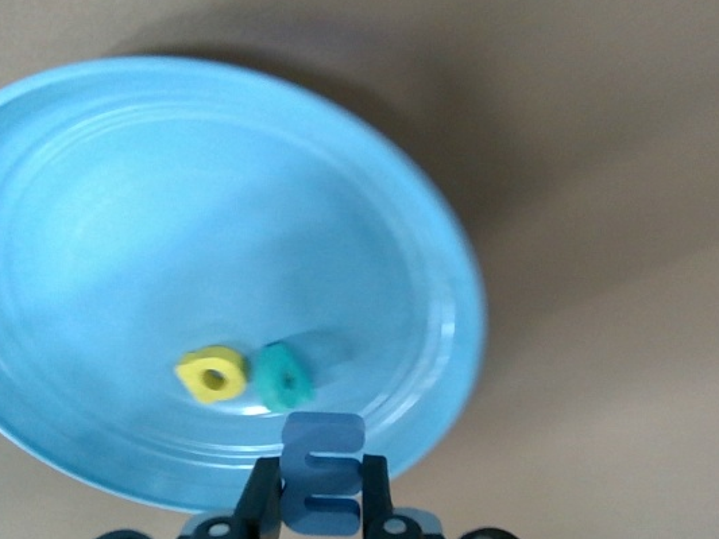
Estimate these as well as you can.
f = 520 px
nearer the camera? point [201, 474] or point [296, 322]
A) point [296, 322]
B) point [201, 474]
A
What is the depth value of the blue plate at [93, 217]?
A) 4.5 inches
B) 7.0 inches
B
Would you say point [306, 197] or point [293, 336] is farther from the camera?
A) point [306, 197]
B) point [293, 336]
B
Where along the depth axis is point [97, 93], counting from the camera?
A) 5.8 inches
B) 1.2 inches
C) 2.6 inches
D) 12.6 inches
A
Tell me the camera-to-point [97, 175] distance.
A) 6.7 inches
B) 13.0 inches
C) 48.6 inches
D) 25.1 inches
A
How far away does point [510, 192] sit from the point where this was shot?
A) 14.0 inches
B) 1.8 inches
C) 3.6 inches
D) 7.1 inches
D
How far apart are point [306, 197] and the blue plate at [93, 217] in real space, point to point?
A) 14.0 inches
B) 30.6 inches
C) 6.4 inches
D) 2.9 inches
D
